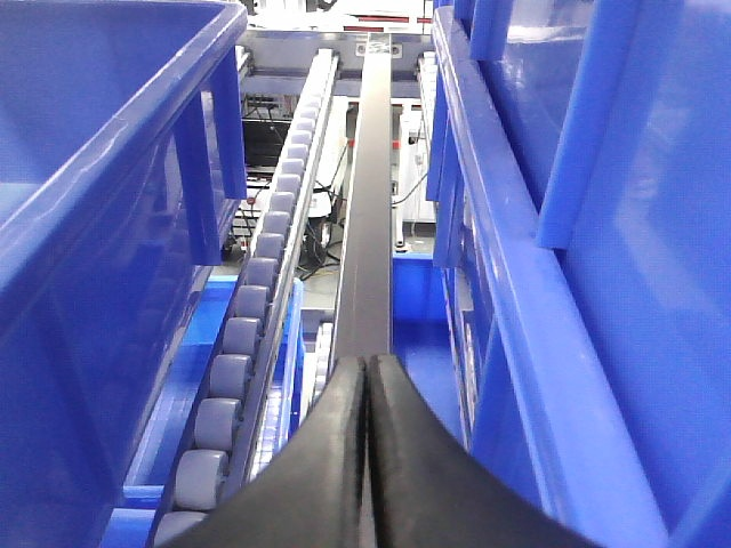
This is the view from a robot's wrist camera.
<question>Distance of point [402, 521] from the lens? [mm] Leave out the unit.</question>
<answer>64</answer>
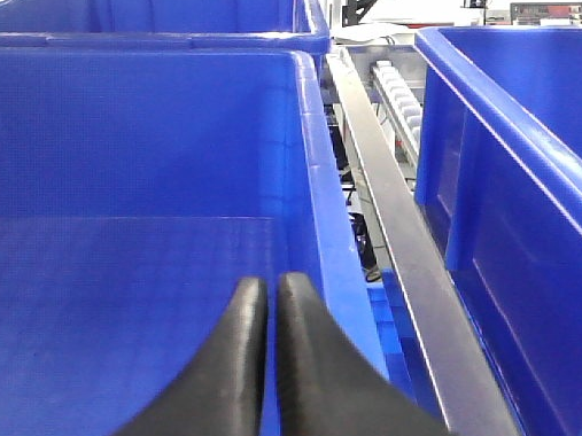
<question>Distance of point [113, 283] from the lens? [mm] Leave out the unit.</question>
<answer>437</answer>
